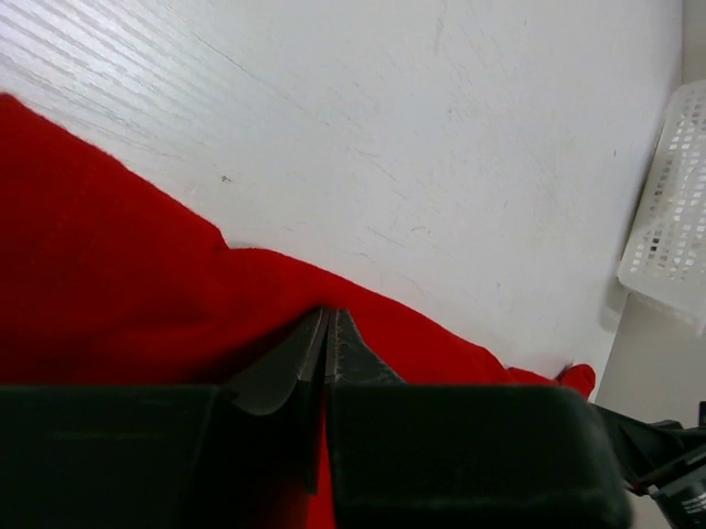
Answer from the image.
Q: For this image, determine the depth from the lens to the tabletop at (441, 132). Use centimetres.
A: 19.0
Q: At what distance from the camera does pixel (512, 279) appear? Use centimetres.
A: 29.8
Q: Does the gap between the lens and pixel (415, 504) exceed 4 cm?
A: No.
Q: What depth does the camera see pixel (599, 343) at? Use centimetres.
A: 62.1
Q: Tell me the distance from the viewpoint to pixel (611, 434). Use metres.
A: 0.461
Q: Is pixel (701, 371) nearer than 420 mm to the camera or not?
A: No.
